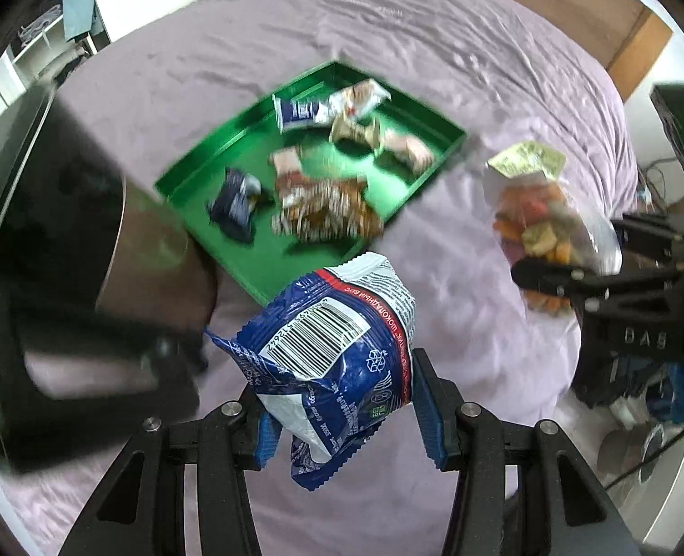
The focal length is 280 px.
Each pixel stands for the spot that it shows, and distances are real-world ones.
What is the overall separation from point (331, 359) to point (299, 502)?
0.179 m

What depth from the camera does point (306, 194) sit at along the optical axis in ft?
0.775

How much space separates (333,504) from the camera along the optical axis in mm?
166

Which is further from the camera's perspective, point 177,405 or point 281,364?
point 177,405

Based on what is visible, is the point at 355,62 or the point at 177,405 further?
the point at 355,62

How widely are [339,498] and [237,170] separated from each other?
0.296m

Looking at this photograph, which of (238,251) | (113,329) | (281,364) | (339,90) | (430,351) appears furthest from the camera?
(339,90)

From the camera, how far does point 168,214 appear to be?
0.188m

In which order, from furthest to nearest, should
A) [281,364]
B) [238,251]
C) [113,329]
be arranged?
[238,251]
[113,329]
[281,364]

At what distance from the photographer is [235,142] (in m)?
0.290

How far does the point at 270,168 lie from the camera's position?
0.281m

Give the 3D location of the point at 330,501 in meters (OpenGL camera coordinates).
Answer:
(-0.010, -0.174, -0.167)

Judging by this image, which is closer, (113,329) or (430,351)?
(113,329)

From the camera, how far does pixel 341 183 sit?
0.236m

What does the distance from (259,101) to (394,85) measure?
0.604 feet

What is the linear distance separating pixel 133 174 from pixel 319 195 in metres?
0.253

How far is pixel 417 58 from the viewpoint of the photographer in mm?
360

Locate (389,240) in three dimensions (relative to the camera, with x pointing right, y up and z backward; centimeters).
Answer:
(4.2, 3.4, -24.5)

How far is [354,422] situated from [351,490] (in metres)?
0.148

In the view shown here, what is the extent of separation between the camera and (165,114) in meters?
0.290

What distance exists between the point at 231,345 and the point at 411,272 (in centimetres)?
18.6

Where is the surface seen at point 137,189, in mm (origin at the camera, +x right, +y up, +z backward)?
(-125, 54, -130)

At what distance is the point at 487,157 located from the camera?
28.5 cm
